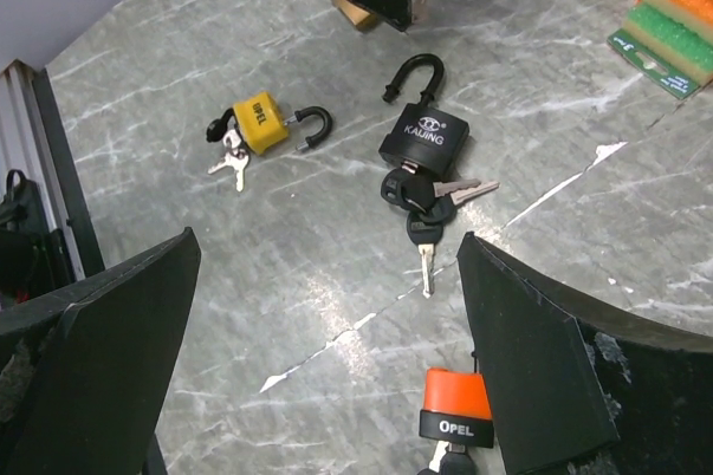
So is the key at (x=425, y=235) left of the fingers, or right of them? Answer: Right
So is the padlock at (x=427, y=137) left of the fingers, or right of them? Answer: Right
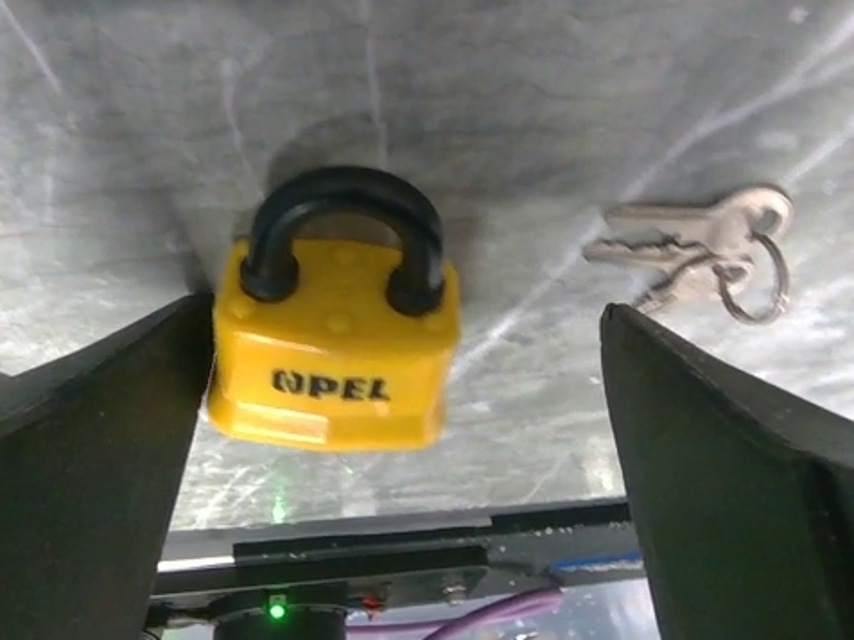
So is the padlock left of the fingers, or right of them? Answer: Left
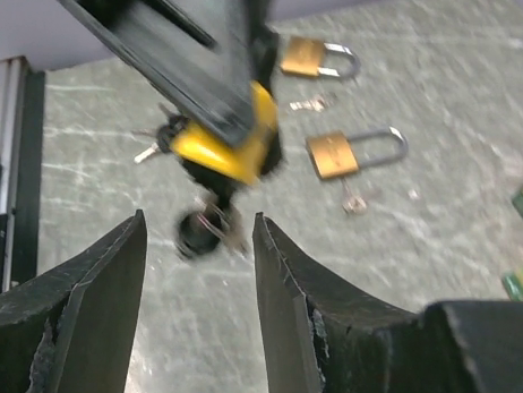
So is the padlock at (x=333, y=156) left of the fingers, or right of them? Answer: Right
